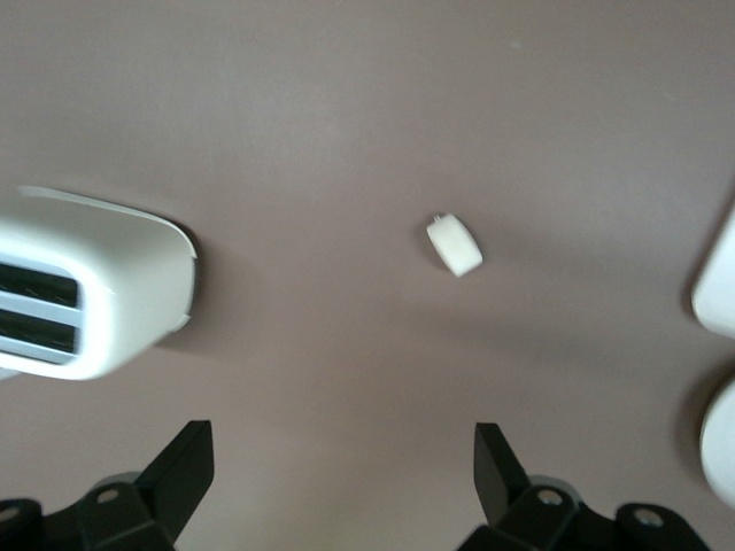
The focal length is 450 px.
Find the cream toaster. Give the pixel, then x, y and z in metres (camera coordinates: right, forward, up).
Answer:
[92,288], at (-0.224, 0.355, -0.007)

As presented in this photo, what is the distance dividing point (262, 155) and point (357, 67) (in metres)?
0.136

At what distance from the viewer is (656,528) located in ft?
0.298

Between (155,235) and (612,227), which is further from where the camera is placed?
(612,227)

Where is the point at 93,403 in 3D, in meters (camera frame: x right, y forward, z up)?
(-0.356, 0.565, -0.158)

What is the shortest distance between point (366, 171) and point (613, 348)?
349 millimetres

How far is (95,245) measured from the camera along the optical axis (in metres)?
0.372

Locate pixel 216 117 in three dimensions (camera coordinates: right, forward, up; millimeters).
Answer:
(-165, 474, 174)

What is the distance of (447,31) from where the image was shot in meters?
0.444

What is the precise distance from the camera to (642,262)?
0.488m

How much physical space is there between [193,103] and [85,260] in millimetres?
213

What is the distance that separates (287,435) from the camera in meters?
0.561

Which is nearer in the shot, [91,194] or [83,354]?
[83,354]

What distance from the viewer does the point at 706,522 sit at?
1.843ft

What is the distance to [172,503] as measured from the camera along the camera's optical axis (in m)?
0.123

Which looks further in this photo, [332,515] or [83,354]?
[332,515]

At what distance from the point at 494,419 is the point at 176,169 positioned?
0.471 metres

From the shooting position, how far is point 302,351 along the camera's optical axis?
1.749ft
